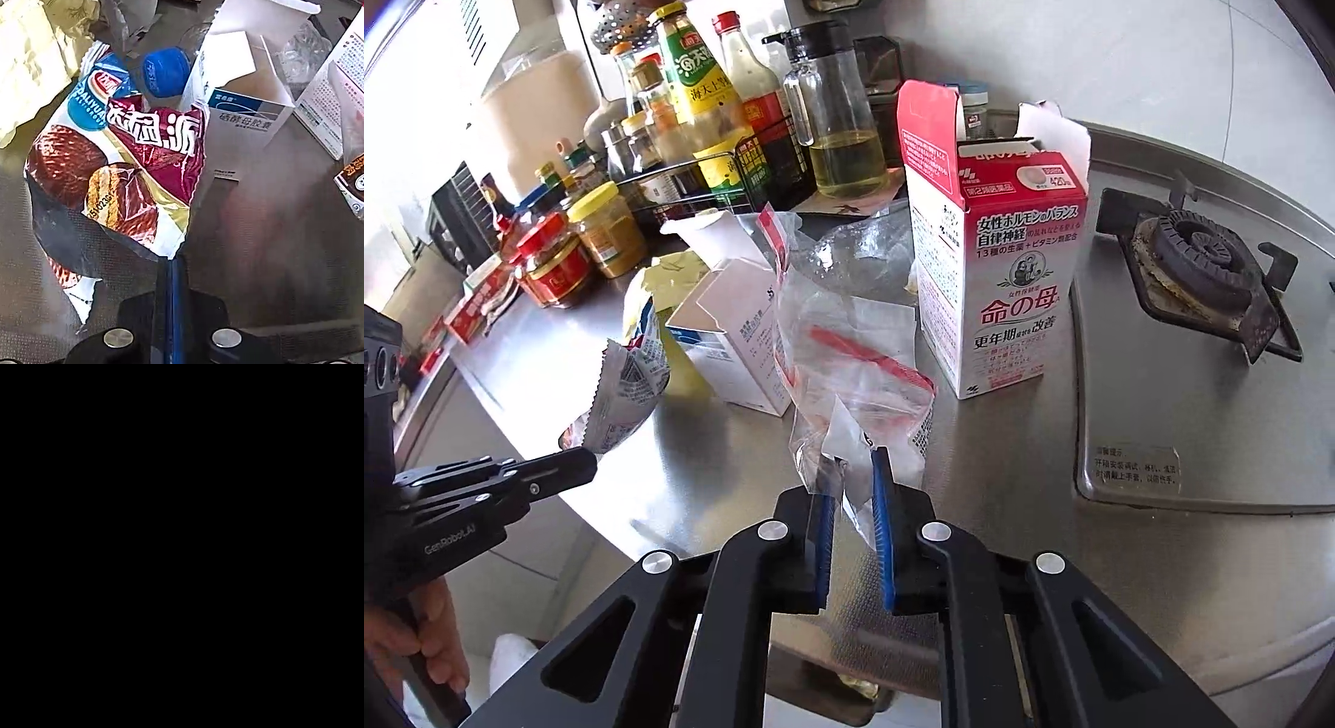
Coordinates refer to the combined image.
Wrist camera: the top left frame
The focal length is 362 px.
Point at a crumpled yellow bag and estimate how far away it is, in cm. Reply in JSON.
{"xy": [21, 51], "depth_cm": 16.9}
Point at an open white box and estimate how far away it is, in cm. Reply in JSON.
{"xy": [249, 80], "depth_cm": 16.1}
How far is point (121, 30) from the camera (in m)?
0.264
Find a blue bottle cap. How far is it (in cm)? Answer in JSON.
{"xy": [166, 71], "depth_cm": 20.9}
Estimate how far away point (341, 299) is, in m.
0.199
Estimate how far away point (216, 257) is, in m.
0.192
